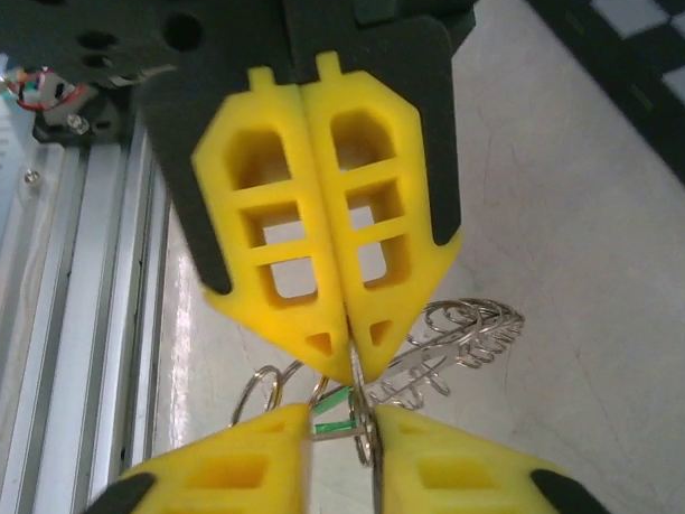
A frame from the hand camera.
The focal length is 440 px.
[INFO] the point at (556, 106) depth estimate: 338 millimeters
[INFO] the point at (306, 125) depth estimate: 76 millimeters
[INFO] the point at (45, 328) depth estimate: 269 millimeters
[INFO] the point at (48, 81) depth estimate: 331 millimeters
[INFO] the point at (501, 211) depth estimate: 304 millimeters
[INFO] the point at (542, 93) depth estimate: 343 millimeters
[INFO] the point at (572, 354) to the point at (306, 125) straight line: 254 millimeters
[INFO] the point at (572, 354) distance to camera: 267 millimeters
